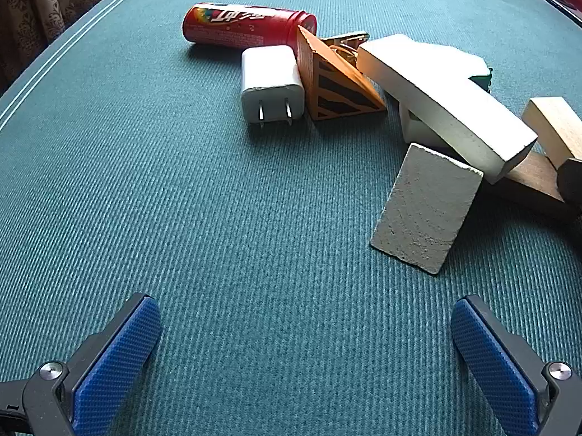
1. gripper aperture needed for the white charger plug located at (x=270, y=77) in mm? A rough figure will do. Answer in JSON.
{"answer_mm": 28}
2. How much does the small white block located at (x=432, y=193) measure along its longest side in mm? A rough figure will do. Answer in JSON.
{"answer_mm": 41}
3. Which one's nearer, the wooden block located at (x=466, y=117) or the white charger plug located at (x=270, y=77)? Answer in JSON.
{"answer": "wooden block"}
